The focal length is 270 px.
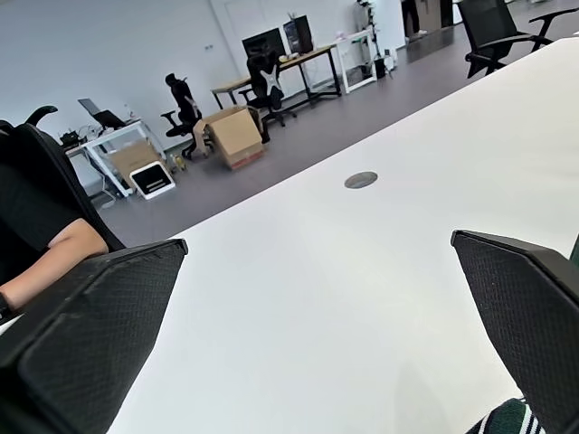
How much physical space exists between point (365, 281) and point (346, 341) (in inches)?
2.76

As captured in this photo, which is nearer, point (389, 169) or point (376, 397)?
point (376, 397)

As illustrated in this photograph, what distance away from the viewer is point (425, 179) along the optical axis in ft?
1.327

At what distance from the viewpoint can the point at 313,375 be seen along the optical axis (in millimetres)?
222

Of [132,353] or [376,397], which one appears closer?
[132,353]

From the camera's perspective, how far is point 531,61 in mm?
671

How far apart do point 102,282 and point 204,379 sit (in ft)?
0.751

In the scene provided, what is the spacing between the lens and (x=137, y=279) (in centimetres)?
7.3

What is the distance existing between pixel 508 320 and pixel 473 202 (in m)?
0.310

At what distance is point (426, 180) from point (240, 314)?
318 millimetres

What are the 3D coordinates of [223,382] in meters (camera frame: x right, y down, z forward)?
(-0.065, 0.133, 0.242)

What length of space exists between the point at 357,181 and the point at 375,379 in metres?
0.325

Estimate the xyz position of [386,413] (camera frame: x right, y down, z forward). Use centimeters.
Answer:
(6.0, 12.3, 18.4)

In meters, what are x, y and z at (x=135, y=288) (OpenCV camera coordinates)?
(-0.043, 0.015, 0.072)

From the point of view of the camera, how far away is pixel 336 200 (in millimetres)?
433

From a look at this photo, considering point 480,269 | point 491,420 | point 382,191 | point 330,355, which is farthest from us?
point 382,191

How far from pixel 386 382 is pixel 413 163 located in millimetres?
358

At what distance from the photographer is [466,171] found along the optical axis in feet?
1.273

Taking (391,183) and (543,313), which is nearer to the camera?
(543,313)

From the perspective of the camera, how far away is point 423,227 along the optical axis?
0.324 meters

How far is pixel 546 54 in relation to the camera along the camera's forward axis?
682 mm

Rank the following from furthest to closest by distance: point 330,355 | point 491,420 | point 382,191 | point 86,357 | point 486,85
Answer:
point 486,85, point 382,191, point 330,355, point 491,420, point 86,357

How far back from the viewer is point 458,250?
0.098 metres
